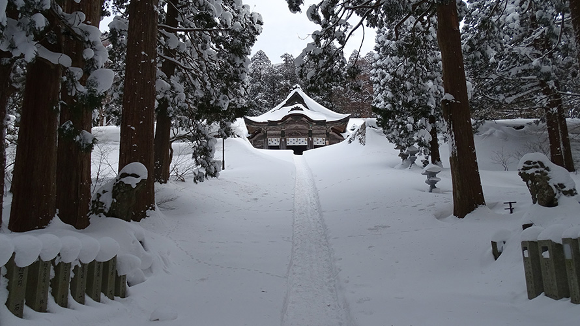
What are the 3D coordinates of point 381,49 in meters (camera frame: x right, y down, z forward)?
(4.67, -5.76, 17.42)

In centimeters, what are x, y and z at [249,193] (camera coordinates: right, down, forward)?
(-135, 104, 1153)

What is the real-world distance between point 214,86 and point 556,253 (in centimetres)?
824

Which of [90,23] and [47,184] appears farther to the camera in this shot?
[90,23]

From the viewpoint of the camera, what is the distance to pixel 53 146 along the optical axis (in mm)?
4090

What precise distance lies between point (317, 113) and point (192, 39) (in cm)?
2371

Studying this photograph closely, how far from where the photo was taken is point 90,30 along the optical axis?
4004mm

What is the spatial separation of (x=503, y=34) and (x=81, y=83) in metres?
16.8

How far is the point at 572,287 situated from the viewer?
3039mm

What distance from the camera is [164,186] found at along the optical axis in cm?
923

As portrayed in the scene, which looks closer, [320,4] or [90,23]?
[90,23]

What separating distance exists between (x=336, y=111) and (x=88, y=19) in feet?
124

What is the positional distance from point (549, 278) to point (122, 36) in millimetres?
9478

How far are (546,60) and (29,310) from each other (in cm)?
1543

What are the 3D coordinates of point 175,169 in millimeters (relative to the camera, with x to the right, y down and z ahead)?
(-4104, 246, 12266)

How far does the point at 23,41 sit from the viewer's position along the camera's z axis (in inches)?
132

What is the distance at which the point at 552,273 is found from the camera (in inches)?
127

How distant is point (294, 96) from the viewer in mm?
33812

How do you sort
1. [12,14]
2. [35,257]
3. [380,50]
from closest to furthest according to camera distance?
[35,257] < [12,14] < [380,50]

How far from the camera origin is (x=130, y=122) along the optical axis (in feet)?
19.0

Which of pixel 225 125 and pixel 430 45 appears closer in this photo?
pixel 225 125

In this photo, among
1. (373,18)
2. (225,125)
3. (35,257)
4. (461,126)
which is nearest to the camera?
(35,257)

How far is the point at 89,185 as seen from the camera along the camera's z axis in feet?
15.8
